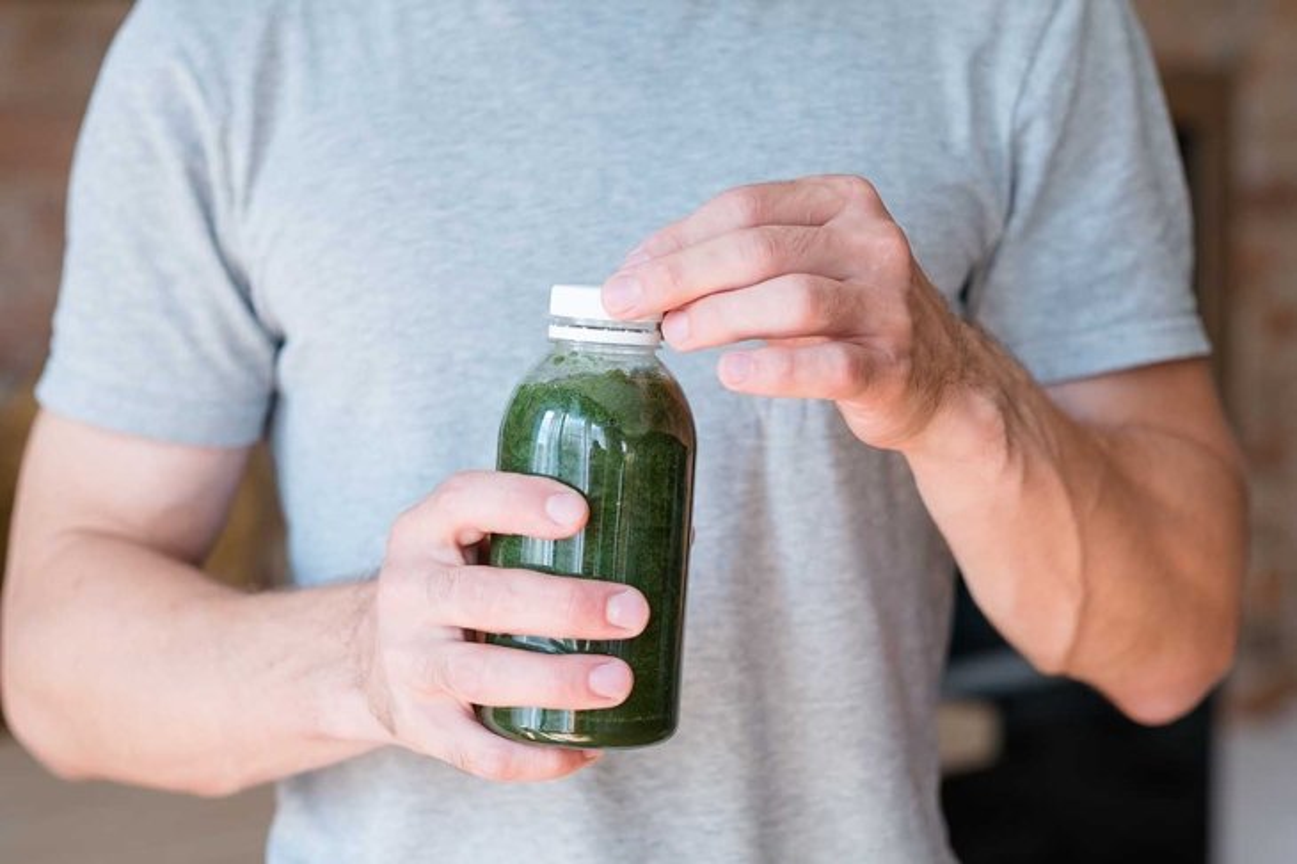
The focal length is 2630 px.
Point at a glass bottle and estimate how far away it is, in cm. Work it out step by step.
Pixel: (628, 498)
Endpoints: (596, 288), (613, 744)
Size in the image = sqrt((613 - 596)**2 + (744 - 288)**2) = 456 px
True size ~ 15.2 cm
Depth = focal length * true size / size in the image = 2630 * 15.2 / 456 = 87.7 cm
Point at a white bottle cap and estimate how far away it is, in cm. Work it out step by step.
Pixel: (596, 319)
Endpoints: (549, 304), (661, 340)
Size in the image = sqrt((661 - 549)**2 + (340 - 304)**2) = 118 px
True size ~ 3.8 cm
Depth = focal length * true size / size in the image = 2630 * 3.8 / 118 = 84.7 cm
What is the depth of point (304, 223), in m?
1.021
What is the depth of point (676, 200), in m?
1.016
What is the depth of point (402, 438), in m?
1.011
